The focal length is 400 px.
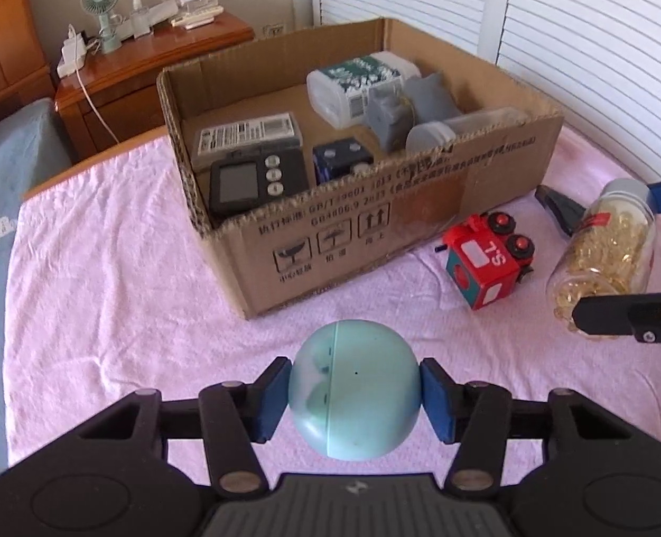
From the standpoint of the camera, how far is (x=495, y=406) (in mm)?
83

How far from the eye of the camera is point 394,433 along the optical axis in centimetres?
12.4

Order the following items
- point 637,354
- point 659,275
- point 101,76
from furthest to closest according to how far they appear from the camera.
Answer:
point 101,76 > point 659,275 > point 637,354

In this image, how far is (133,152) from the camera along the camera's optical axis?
1.133ft

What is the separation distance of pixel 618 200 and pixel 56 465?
234 mm

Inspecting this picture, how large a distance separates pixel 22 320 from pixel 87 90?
2.129 feet

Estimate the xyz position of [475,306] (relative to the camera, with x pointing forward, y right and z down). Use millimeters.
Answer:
(218, 84, 22)

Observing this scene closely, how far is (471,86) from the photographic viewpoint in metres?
0.305

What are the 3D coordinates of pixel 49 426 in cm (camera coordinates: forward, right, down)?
(18.5, -17.7, 9.7)

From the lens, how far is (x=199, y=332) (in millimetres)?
224

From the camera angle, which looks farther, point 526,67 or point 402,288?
point 526,67

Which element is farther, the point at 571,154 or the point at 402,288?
the point at 571,154

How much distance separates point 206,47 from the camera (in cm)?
73.5

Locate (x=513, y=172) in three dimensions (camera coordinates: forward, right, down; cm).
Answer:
(24.4, 12.4, -6.7)

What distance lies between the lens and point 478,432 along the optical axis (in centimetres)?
7.3

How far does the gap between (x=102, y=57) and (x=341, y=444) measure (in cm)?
103.2

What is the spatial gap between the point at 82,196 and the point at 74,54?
711 mm

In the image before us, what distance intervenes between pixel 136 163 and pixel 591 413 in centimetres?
38.6

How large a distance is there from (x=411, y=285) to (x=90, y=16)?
1.116m

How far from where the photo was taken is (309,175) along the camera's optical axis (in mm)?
285

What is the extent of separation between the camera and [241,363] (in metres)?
0.210

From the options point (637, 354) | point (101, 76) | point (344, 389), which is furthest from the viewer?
point (101, 76)

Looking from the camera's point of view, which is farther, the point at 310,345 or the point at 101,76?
the point at 101,76
